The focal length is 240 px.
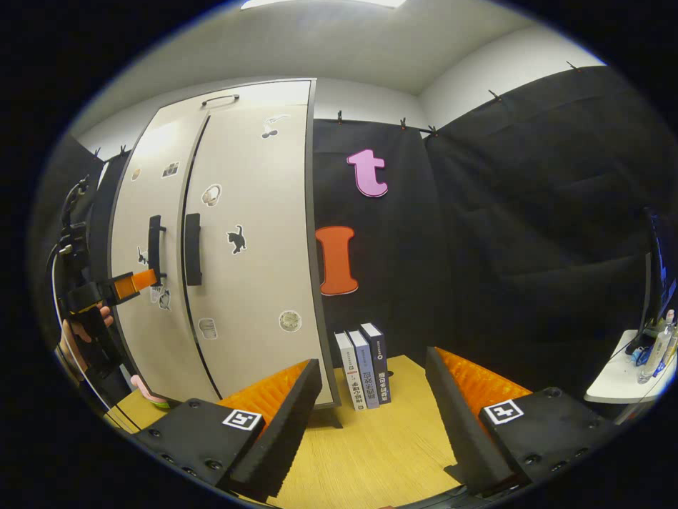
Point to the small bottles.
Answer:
(664, 339)

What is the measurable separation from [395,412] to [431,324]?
23.01 inches

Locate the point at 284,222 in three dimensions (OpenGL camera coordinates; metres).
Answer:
(-0.098, 0.064, -0.396)

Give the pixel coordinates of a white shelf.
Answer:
[619,387]

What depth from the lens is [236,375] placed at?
0.339 meters

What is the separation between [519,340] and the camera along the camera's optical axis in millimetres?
649

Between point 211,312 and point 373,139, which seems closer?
point 211,312

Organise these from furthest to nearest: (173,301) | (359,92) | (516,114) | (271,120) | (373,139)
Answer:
(359,92) → (373,139) → (516,114) → (271,120) → (173,301)

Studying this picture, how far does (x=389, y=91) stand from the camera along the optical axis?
156.7 centimetres

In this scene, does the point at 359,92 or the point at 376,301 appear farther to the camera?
the point at 359,92

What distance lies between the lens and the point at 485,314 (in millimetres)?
829

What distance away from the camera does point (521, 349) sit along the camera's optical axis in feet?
2.063

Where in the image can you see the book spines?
[365, 366]

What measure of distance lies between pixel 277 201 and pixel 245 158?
0.134 metres

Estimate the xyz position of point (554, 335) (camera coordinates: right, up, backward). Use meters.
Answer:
(0.775, -0.339, -0.503)

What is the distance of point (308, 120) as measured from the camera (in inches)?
17.44

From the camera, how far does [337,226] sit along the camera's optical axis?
95.2cm

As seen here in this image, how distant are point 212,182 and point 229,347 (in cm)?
34.6

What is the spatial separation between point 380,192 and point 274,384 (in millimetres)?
1008

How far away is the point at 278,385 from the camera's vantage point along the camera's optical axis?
10.3cm
